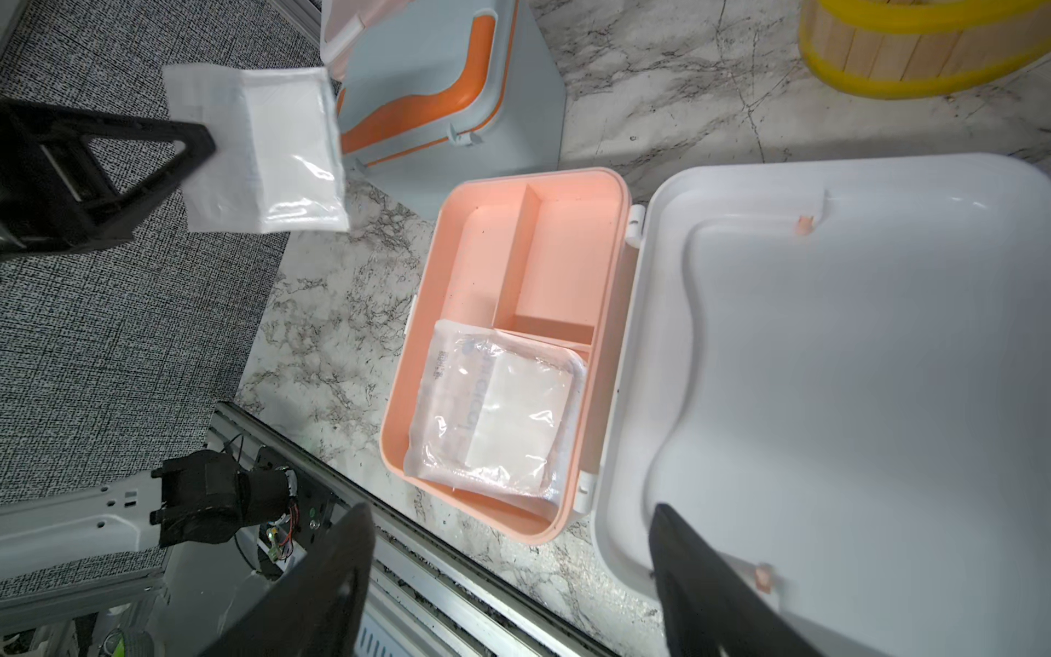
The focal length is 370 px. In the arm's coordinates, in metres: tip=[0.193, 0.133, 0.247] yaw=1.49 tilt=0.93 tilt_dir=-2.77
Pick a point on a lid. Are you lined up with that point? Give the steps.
Lid: pixel (421, 94)
Going straight down, the gripper lands at: (634, 492)
Offset right in the image ≈ -0.145 m
Offset up in the image ≈ 0.303 m
Image right, in the arm's axes = (cos(yaw), sin(yaw)) = (cos(1.49), sin(1.49)) = (0.081, 0.997)
Image up, in the arm's axes = (-sin(yaw), cos(yaw)) = (-0.997, 0.081)
Move = offset right * image right + offset up * image up = -0.145 * (0.081, 0.997) + 0.303 * (-0.997, 0.081) = (-0.314, -0.120) m
Target = tip + move = (0.193, 0.133) + (-0.314, -0.120) = (-0.121, 0.013) m
Distance to move = sqrt((-0.314)^2 + (-0.120)^2) = 0.336 m
Lined up (within 0.02 m)? 0.336 >= 0.02, so no
